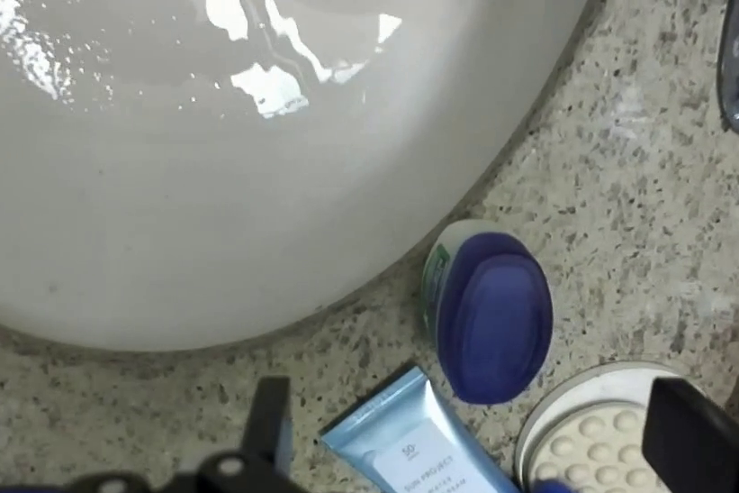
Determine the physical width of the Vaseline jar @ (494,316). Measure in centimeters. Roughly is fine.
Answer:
approximately 4 centimeters
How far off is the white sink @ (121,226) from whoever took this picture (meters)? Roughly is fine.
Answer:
approximately 0.25 meters
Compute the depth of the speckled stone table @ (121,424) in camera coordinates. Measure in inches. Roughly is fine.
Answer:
approximately 11 inches
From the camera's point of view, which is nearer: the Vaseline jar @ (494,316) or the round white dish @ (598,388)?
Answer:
the Vaseline jar
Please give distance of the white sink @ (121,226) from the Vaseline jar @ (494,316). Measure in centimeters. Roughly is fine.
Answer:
approximately 14 centimeters
